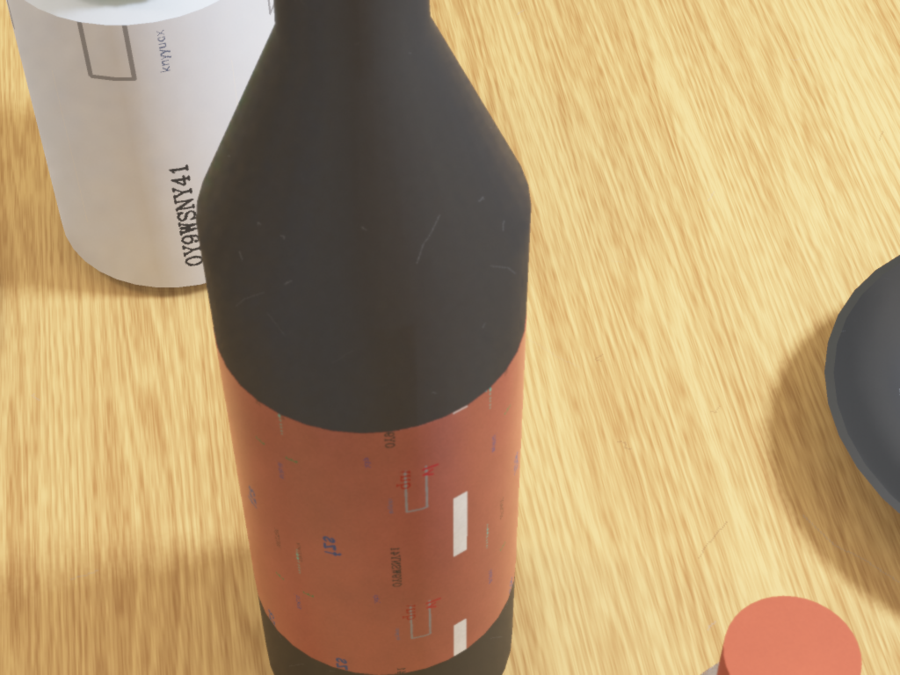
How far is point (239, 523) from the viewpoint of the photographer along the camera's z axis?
0.56 m

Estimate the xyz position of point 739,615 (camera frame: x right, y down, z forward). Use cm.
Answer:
(6.4, 6.2, 38.3)

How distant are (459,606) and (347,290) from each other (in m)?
0.13

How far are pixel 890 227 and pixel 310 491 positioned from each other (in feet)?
1.02

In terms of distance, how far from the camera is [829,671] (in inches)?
14.73

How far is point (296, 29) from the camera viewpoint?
0.34 metres

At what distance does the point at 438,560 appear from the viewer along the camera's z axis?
441 mm

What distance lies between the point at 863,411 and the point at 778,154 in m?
0.14

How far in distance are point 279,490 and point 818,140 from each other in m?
0.33

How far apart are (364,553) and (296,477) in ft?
0.10

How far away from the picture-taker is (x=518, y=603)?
0.54m

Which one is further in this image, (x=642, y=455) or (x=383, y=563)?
(x=642, y=455)

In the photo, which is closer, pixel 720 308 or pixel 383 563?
pixel 383 563

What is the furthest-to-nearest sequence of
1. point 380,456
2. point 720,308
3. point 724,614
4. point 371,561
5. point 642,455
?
1. point 720,308
2. point 642,455
3. point 724,614
4. point 371,561
5. point 380,456

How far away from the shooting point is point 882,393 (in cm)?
58.1

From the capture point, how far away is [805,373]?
59.9cm

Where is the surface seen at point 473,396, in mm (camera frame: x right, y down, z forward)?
(5, 14, 399)

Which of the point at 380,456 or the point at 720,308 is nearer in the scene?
the point at 380,456

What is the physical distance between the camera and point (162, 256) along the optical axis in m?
0.61

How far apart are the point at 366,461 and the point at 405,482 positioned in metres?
0.01

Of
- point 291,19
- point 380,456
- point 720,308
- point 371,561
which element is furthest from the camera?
point 720,308

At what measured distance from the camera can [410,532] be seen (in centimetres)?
42.7

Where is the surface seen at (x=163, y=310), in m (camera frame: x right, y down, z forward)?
(-0.103, -0.010, 0.619)
